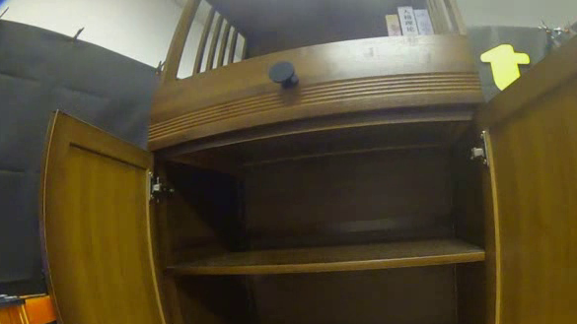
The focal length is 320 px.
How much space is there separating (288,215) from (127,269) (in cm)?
43.9

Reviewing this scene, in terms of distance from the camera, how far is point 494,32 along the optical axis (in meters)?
1.08

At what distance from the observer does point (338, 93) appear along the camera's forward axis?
438mm

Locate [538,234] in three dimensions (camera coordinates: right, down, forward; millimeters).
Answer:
(239, 69, 228)

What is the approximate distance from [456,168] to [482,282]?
0.902 feet

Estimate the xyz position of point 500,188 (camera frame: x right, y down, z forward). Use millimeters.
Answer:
(254, 25, 321)

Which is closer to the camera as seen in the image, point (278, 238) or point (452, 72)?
point (452, 72)

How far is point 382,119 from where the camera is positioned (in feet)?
1.36

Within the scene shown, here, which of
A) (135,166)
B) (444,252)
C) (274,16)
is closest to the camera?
(444,252)

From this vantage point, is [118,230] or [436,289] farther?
[436,289]

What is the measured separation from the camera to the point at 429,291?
0.63 meters

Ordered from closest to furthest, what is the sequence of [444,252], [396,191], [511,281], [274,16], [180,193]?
[511,281]
[444,252]
[180,193]
[396,191]
[274,16]

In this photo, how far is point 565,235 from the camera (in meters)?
0.18

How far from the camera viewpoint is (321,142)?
54.6cm

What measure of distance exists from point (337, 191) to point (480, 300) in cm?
42.9

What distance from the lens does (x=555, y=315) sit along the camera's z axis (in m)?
0.17

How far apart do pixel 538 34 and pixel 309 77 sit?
1.25m

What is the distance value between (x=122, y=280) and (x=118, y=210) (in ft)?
0.36

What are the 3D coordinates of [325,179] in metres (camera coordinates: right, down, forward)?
(0.089, 0.048, 0.747)

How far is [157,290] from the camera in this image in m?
0.45

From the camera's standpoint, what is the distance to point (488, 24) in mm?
1115

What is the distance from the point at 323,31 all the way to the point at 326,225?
24.06 inches

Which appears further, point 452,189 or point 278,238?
point 278,238
